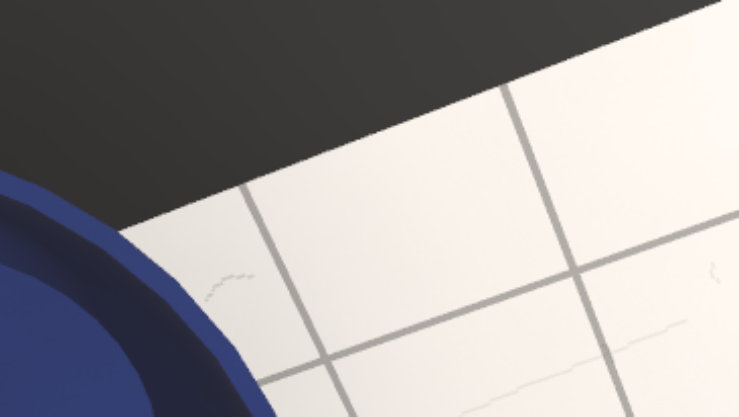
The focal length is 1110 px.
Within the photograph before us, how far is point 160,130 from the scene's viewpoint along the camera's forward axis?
17.1cm

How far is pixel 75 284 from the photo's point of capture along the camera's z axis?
6.84 inches

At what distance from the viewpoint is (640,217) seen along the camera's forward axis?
17.1 cm

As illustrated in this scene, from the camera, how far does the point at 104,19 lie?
166 millimetres

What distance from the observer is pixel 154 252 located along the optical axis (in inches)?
7.02

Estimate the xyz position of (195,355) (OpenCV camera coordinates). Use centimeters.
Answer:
(-2.5, 2.2, 16.4)

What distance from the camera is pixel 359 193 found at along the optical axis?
0.173 meters

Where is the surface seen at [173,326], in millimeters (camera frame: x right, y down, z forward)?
(-29, 17, 163)

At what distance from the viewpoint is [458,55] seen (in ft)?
0.539

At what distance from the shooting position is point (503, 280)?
0.577 feet

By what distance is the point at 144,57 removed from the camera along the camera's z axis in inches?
6.60

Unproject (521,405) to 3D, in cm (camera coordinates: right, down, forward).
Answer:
(2.5, 3.3, 18.4)
